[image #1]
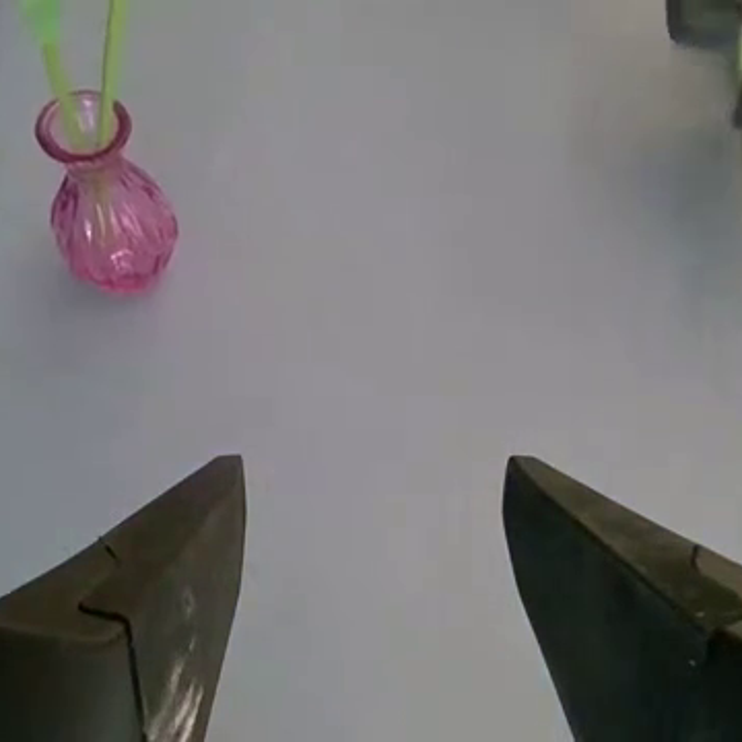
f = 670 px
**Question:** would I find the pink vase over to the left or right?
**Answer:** left

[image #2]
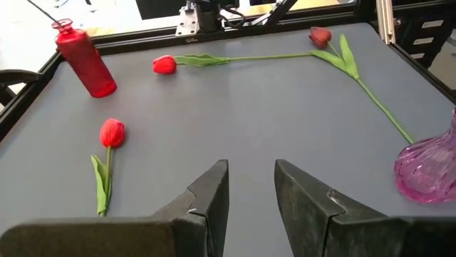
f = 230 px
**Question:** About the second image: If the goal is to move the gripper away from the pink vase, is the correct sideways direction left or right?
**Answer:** left

